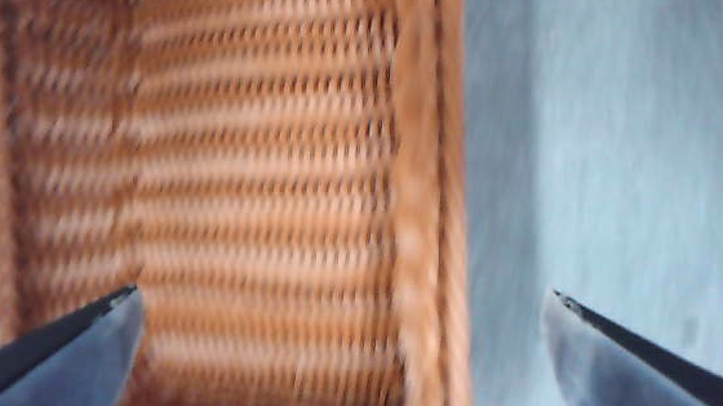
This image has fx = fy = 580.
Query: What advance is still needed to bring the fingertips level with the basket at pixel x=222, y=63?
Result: 0.152 meters
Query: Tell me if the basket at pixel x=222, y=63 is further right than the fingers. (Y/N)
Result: N
